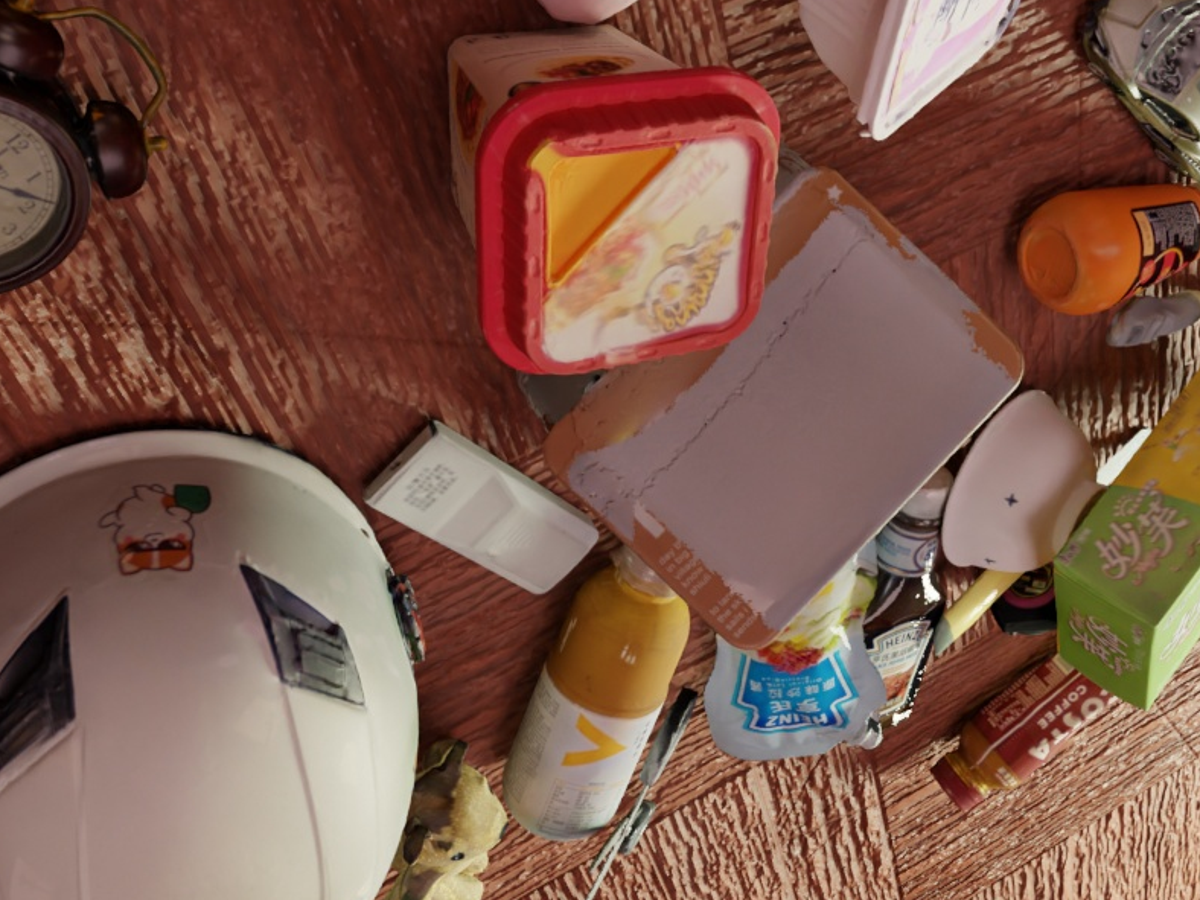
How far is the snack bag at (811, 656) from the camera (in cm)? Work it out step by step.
Endpoints: (853, 555), (853, 744)
Physical size ~ 11.0 cm
Size in pixels = 744 - 555 = 189 px
Focal length ~ 1400 px
Depth = focal length * physical size / size in pixels = 1400 * 11.0 / 189 = 81.5 cm
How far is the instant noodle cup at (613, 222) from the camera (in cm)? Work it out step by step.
Endpoints: (608, 26), (608, 369)
Physical size ~ 13.4 cm
Size in pixels = 369 - 26 = 343 px
Depth = focal length * physical size / size in pixels = 1400 * 13.4 / 343 = 54.7 cm
